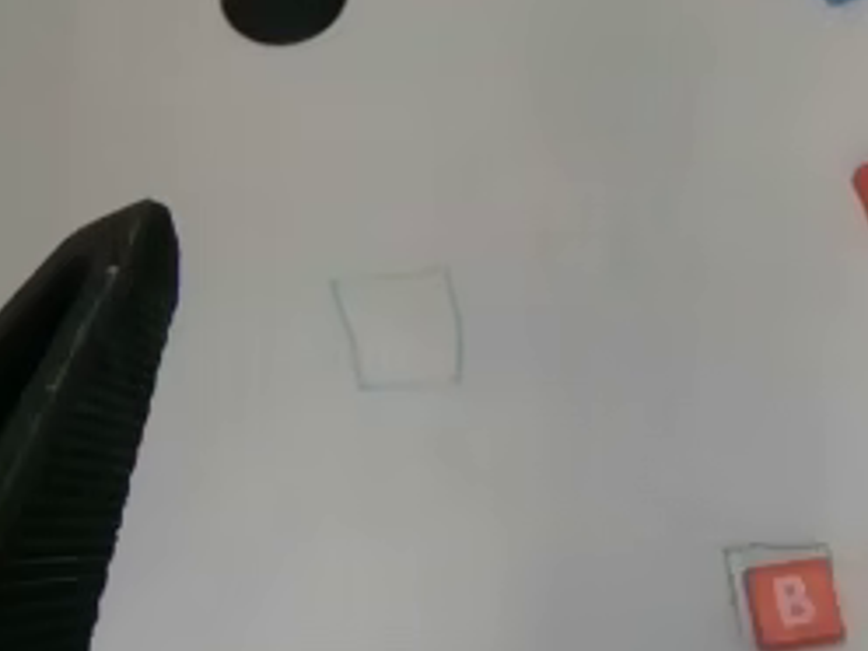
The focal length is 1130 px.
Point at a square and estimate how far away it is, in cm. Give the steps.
Location: (397, 306)
Edges: (393, 273), (406, 387)
Size in pixels = sqrt((406 - 393)**2 + (387 - 273)**2) = 115 px
Actual size ~ 4.8 cm
Depth = focal length * actual size / size in pixels = 1130 * 4.8 / 115 = 47.2 cm
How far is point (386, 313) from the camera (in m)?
0.462
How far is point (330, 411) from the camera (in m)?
0.449
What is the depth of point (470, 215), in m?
0.476
